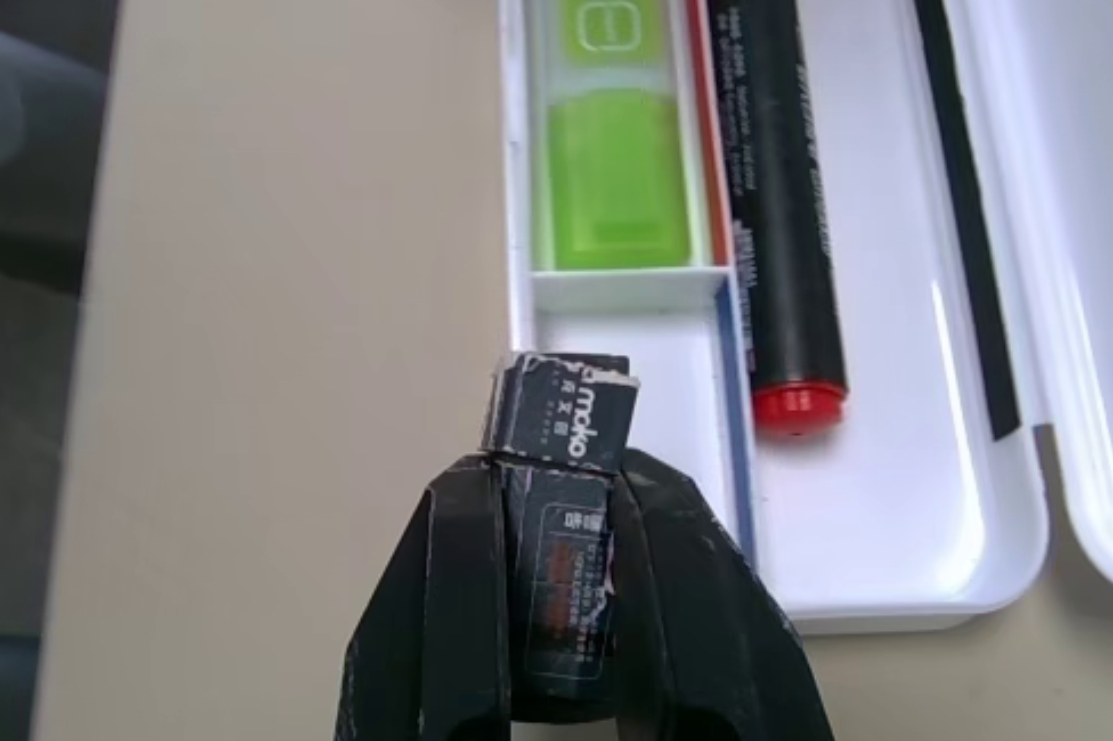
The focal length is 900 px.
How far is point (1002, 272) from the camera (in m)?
0.16
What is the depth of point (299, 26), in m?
0.19
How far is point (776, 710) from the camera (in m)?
0.08
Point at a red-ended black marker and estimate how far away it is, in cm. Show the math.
Pixel: (765, 124)
Edge pixels: (725, 163), (816, 151)
Size in the image = √((816 - 725)² + (163 - 151)²) = 92 px
Real size ≈ 1.7 cm
Distance from the camera = focal length · real size / size in the image = 900 · 1.7 / 92 = 16.6 cm
